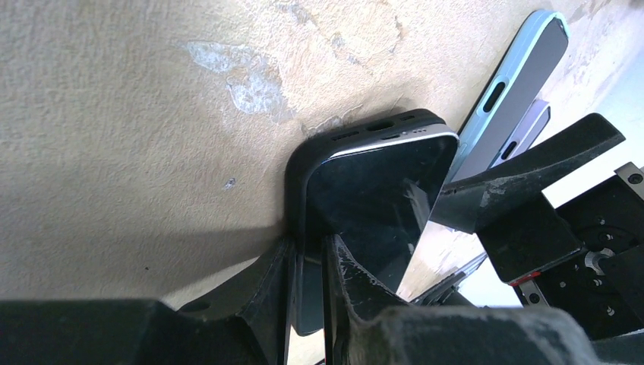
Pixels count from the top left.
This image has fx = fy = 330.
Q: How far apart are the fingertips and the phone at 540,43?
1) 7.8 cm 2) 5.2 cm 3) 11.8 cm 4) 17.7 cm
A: 4) 17.7 cm
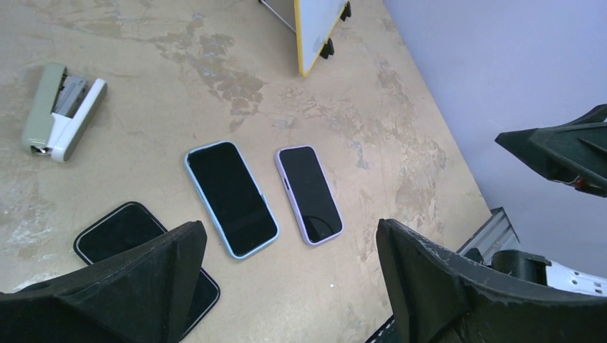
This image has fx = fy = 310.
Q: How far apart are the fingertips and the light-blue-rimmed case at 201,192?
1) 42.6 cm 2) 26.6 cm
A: 2) 26.6 cm
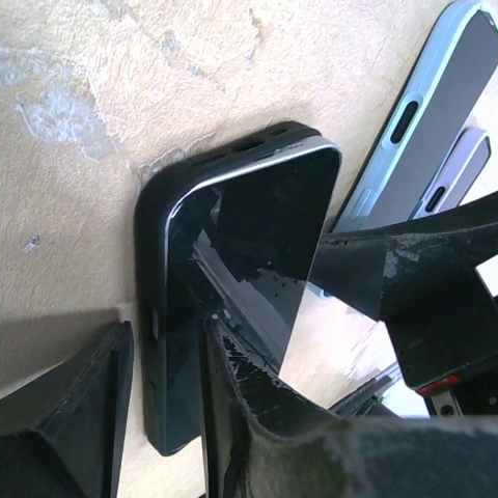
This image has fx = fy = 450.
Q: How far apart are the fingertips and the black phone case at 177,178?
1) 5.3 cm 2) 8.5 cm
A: 1) 5.3 cm
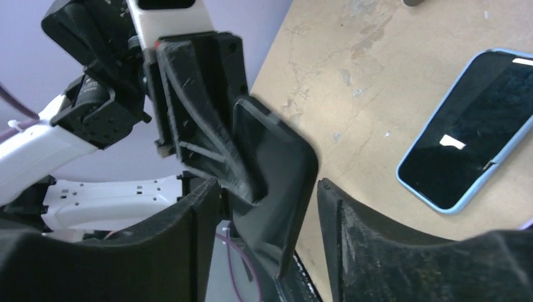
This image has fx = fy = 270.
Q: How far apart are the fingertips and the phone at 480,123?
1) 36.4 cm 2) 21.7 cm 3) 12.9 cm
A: 2) 21.7 cm
